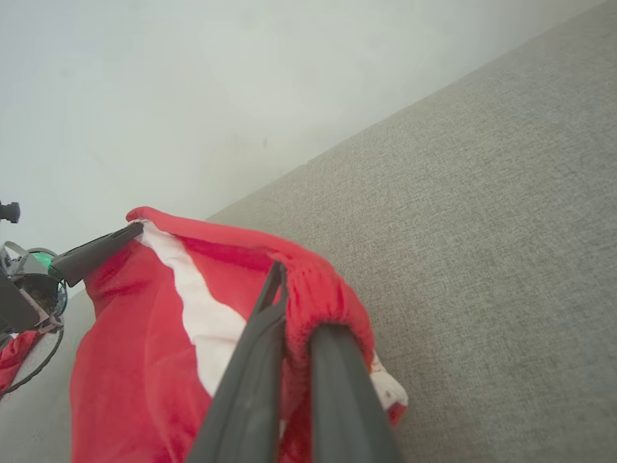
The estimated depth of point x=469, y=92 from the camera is 12 inches.
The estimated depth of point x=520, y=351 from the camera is 5 inches.
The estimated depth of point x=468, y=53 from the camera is 17 inches.
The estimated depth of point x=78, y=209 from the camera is 22 inches.
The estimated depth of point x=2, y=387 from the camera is 15 inches.
